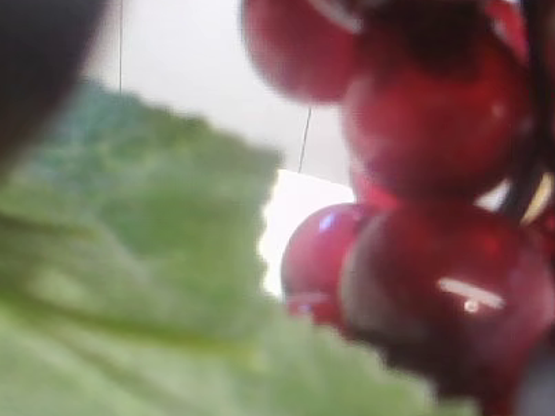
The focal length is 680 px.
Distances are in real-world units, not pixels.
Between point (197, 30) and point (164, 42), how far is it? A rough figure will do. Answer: 6 centimeters
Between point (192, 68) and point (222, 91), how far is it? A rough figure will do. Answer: 6 centimeters
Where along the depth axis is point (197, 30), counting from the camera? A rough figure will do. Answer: 109 centimeters
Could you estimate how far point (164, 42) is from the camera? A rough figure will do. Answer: 111 centimeters
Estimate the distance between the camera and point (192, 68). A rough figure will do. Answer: 111 centimeters
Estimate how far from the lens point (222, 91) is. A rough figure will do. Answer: 110 centimeters
